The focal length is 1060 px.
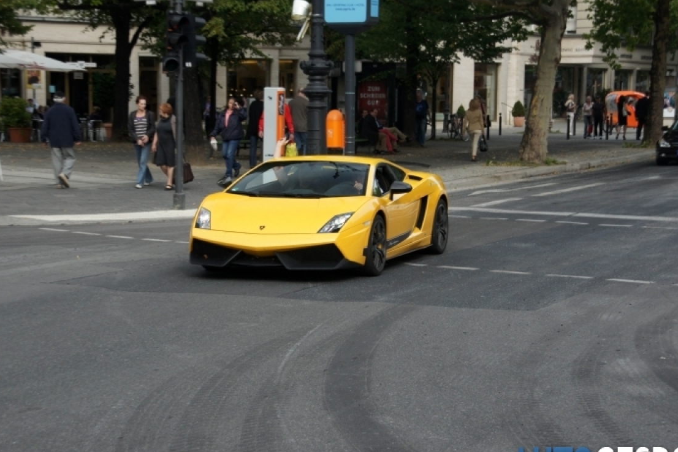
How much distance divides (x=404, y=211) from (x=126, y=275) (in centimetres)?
326

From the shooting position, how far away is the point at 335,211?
11.0 metres

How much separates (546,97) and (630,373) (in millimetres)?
22624

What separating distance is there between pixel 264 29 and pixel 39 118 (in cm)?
858

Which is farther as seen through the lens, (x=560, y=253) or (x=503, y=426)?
(x=560, y=253)

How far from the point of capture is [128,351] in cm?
776

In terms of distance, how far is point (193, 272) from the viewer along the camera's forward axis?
11.5 metres

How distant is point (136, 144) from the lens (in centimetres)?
2141

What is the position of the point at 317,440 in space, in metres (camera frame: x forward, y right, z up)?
(5.68, -0.12, -1.15)

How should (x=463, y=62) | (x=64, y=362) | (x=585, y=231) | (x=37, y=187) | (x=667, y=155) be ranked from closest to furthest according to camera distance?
(x=64, y=362) < (x=585, y=231) < (x=37, y=187) < (x=667, y=155) < (x=463, y=62)

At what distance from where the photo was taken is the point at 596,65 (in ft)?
215

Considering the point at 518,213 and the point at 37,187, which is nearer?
the point at 518,213

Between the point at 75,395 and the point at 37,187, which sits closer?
the point at 75,395

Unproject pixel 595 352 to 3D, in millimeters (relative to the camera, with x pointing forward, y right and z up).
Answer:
(7940, 1921, -946)

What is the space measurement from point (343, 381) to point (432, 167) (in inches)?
842

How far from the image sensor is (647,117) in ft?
127

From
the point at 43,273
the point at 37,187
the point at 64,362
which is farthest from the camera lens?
the point at 37,187

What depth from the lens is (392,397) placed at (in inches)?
259

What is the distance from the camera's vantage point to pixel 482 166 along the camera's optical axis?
92.9 feet

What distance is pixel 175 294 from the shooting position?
33.3ft

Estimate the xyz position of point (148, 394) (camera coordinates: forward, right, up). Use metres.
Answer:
(6.59, -1.19, -1.05)

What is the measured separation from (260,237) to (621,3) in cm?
3000

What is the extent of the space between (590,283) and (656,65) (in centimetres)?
2913
